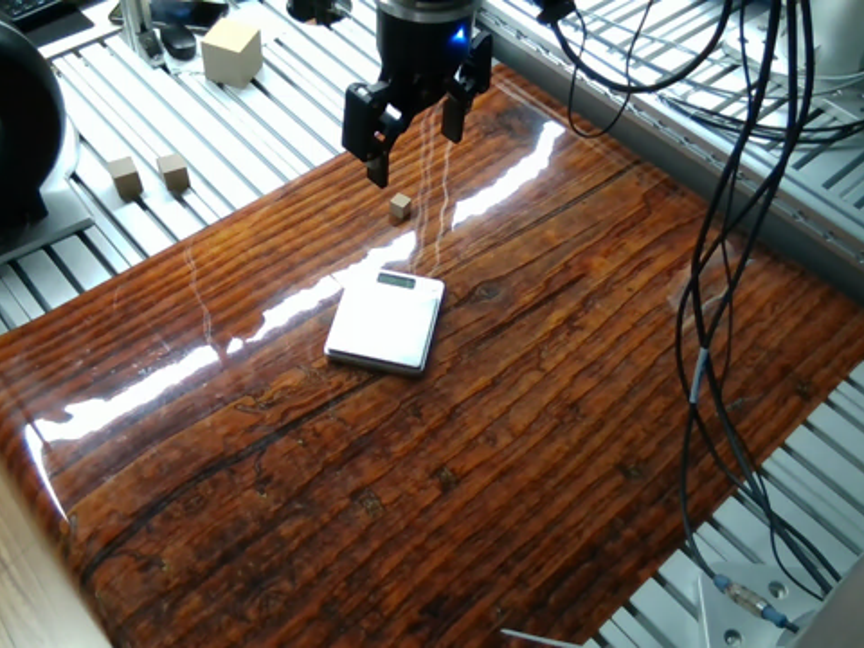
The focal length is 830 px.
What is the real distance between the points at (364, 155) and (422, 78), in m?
0.076
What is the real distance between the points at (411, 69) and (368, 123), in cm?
5.2
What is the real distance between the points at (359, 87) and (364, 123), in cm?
2.7
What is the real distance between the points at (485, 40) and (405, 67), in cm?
9.4
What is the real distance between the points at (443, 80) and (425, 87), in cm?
2.1
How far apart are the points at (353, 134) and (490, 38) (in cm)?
13.9
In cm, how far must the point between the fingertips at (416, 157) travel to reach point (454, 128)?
4.4
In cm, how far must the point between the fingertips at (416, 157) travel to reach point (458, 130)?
4.5
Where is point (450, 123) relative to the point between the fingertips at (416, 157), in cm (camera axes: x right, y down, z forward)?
3.1, -3.2, 0.6
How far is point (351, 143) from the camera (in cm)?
67.3
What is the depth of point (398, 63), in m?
0.630
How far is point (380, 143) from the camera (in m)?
0.677
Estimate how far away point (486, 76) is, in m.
0.717
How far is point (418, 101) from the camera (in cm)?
66.4
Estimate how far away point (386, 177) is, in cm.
71.2
